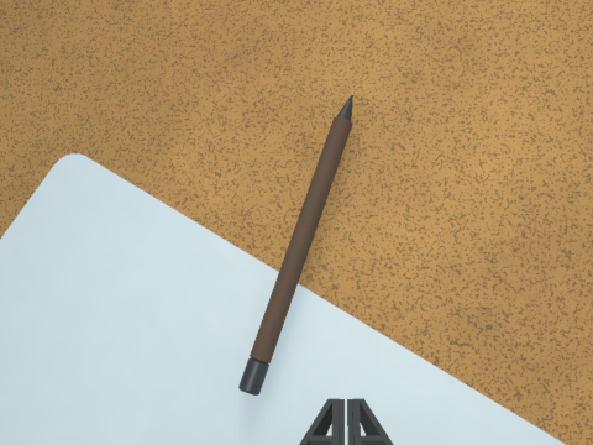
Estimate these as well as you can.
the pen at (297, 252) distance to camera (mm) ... 288
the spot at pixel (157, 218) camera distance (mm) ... 319
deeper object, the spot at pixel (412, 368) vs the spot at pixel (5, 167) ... spot at pixel (5, 167)
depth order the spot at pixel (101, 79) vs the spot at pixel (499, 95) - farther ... spot at pixel (101, 79)
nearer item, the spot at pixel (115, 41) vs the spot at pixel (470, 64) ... spot at pixel (470, 64)
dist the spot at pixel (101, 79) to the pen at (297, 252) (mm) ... 152
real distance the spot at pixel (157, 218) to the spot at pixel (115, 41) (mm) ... 108
